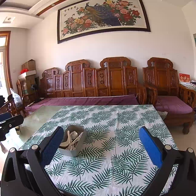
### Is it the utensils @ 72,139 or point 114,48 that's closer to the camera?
the utensils @ 72,139

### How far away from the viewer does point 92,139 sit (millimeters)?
around 507 millimeters

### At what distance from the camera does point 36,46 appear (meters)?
around 1.723 meters

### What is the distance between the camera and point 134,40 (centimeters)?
around 127.8 centimeters

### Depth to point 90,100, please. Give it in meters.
around 1.440 meters

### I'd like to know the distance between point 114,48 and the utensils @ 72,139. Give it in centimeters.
around 149.2 centimeters

